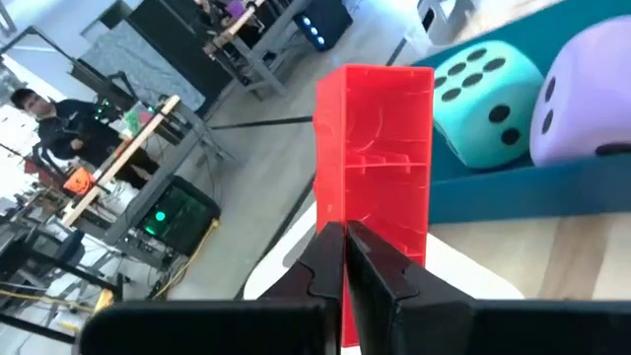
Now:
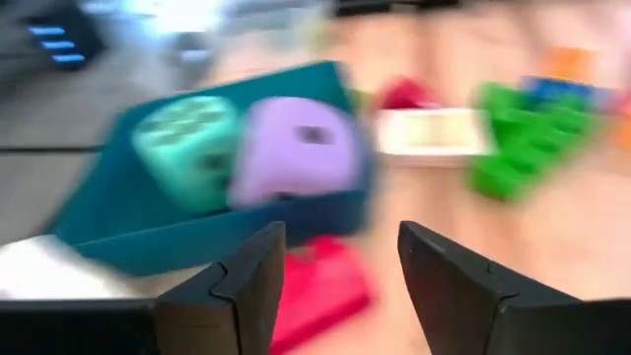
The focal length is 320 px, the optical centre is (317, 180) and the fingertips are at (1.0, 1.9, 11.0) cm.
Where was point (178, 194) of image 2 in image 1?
[460, 149]
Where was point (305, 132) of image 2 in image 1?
out of view
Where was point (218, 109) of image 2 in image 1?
[500, 55]
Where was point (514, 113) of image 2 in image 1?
out of view
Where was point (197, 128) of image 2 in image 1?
[481, 79]
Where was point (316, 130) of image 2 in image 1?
out of view
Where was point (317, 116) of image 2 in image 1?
out of view
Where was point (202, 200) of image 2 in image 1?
[486, 155]
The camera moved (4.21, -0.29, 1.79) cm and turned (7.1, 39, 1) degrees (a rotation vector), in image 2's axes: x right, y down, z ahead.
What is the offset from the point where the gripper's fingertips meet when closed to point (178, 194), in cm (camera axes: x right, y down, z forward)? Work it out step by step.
Match in image 1: (460, 149)
Lens distortion: small
Corrected for the turn = (460, 149) rotated by (-7.1, -39, -1) degrees = (231, 190)
Parallax in x = 231 - 178 = 53 px
Pixels from centre = 231 - 317 = -86 px
Depth = (focal length * move right - pixels from centre * move ahead) / parallax = (320 * 4.21 - (-86) * 1.79) / 53 = (1347.2 - (-153.94)) / 53 = 1501.14 / 53 = 28.3 cm
Right of the camera = (x - centre x) * depth / focal length = (178 - 317) * 28.3 / 320 = -12.3 cm
Down from the camera = (y - centre y) * depth / focal length = (194 - 180) * 28.3 / 320 = 1.2 cm
From the fingertips = (right, down, depth) - fingertips = (-12.3, 1.2, 28.3) - (1.0, 1.9, 11.0) = (-13.3, -0.7, 17.3) cm
Is that point where the fingertips would close? no
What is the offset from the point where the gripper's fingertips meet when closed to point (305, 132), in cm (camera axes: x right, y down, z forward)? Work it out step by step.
Match in image 1: out of view, so can't triangulate
Depth: about 22.5 cm
Right of the camera = (x - centre x) * depth / focal length = (305 - 317) * 22.5 / 320 = -0.8 cm
Down from the camera = (y - centre y) * depth / focal length = (132 - 180) * 22.5 / 320 = -3.4 cm
From the fingertips = (right, down, depth) - fingertips = (-0.8, -3.4, 22.5) - (1.0, 1.9, 11.0) = (-1.8, -5.3, 11.5) cm
Is that point where the fingertips would close? no
